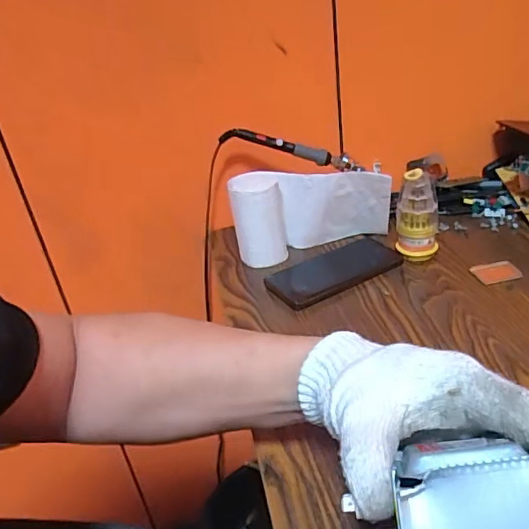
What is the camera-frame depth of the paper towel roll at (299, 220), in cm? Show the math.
Opposite edges: (230, 213), (390, 213)
True size across the line of sight ~ 21.2 cm
Size in the image = 390 - 230 = 160 px
Focal length ~ 510 px
Depth = focal length * true size / size in the image = 510 * 21.2 / 160 = 67.6 cm
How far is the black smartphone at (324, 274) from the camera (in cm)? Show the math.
Opposite edges: (275, 296), (390, 247)
True size across the line of sight ~ 15.6 cm
Size in the image = sqrt((390 - 275)**2 + (296 - 247)**2) = 125 px
Depth = focal length * true size / size in the image = 510 * 15.6 / 125 = 63.6 cm
